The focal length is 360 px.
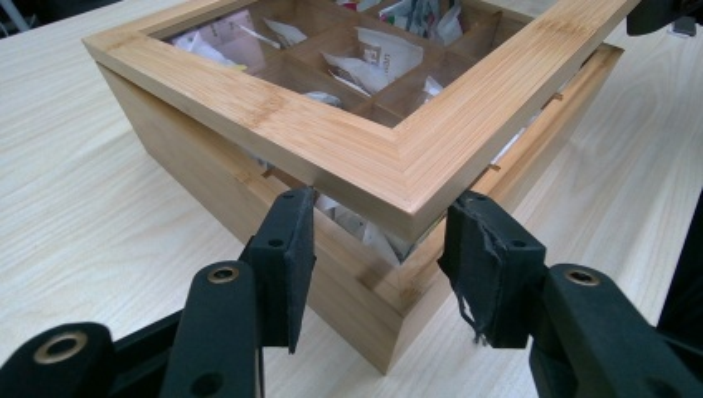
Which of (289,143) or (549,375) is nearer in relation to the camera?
(549,375)

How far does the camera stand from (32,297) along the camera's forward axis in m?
0.196

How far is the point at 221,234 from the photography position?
0.729ft

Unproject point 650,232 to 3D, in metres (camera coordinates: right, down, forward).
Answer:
(0.188, 0.021, 0.224)

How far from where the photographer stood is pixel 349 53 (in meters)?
0.247

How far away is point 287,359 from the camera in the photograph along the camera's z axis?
17.6cm

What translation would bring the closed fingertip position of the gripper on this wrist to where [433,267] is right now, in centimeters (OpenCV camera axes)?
(1.9, 1.7, 1.2)

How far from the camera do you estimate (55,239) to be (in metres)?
0.219

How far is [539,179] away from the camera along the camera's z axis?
25.1cm

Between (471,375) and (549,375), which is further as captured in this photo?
(471,375)

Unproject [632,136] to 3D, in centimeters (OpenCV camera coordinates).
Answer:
(22.1, -4.9, 28.1)

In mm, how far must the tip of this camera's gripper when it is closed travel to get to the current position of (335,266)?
28

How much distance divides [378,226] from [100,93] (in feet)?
1.100

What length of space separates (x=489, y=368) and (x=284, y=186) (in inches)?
5.19

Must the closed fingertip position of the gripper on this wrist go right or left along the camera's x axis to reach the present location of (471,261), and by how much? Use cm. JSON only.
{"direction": "right", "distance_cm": 1.9}

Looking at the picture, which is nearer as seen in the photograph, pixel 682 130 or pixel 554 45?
pixel 554 45

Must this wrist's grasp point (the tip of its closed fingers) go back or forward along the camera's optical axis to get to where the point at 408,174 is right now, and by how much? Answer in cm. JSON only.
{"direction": "back", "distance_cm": 2.4}

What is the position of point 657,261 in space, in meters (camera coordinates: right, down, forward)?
(0.181, 0.037, 0.211)

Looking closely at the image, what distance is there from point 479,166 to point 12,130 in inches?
14.17

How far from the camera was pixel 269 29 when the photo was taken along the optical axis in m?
0.260

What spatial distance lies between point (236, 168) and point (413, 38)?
0.142m

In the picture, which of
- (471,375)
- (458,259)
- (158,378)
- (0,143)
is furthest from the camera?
(0,143)

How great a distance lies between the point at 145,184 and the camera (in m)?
0.248

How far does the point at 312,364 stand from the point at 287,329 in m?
0.112

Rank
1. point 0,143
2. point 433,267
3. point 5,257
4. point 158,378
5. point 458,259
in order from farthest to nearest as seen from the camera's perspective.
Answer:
1. point 0,143
2. point 5,257
3. point 433,267
4. point 458,259
5. point 158,378

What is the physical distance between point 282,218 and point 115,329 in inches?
6.27

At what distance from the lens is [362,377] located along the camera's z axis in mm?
171
